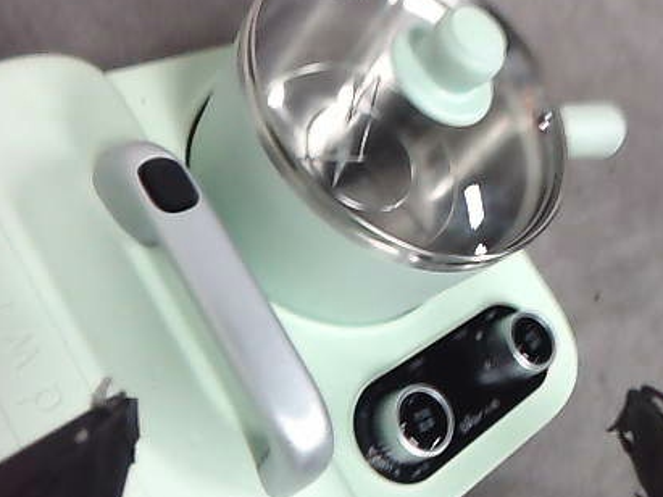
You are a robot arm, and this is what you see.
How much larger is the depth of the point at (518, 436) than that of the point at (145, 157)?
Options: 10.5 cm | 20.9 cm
10.5 cm
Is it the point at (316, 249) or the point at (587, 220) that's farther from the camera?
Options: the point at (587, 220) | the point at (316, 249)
the point at (587, 220)
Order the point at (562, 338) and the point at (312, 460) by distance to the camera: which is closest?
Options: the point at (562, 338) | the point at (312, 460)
the point at (312, 460)
